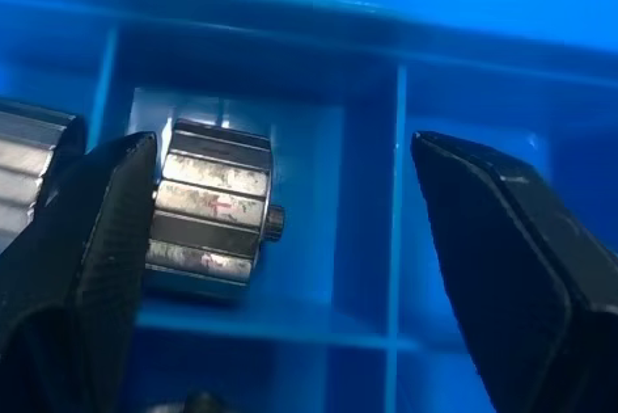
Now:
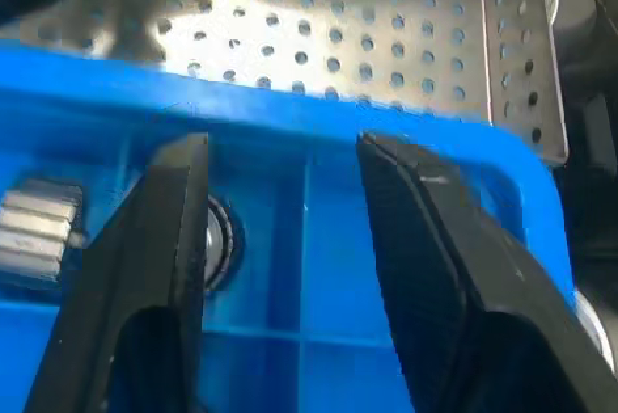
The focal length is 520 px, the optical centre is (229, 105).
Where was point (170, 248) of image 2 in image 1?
on the gripper
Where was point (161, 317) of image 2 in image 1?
on the gripper
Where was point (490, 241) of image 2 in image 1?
on the gripper
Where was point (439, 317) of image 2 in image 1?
on the gripper
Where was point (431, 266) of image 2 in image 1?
on the gripper
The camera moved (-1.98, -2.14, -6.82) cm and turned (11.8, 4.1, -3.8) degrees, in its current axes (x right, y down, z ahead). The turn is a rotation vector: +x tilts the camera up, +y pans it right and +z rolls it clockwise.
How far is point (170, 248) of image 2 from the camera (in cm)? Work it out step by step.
In image 1: it moves with the camera, so can't triangulate
Depth by eye: about 6.3 cm
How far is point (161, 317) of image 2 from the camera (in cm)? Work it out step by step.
In image 1: it moves with the camera, so can't triangulate
Depth by eye: about 5.7 cm
